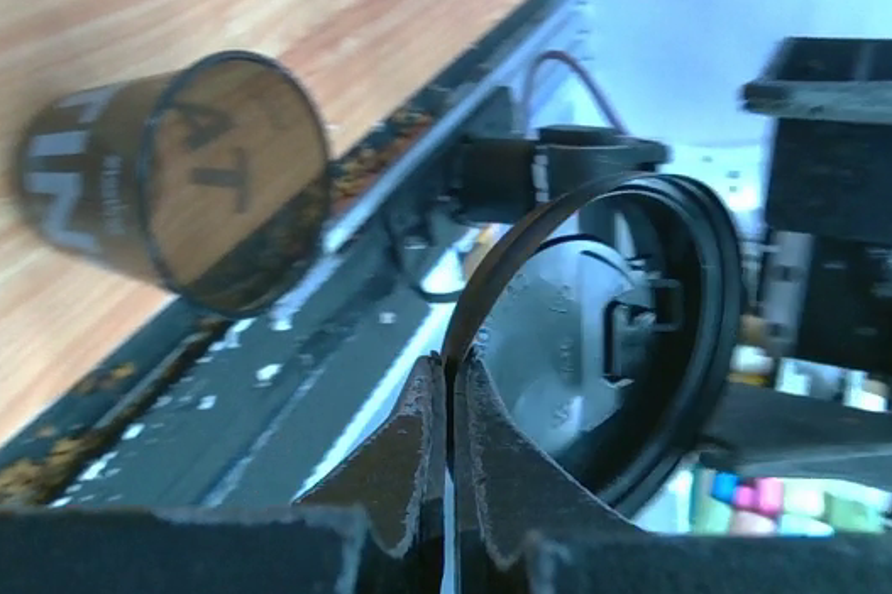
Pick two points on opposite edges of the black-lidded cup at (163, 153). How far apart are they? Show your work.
Real span ≈ 10.2 cm
Opposite edges: (52, 106), (324, 222)
Span in the image = √((324 − 52)² + (222 − 106)²) = 296 px
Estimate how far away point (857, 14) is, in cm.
64.6
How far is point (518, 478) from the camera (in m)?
0.085
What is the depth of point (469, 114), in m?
0.562
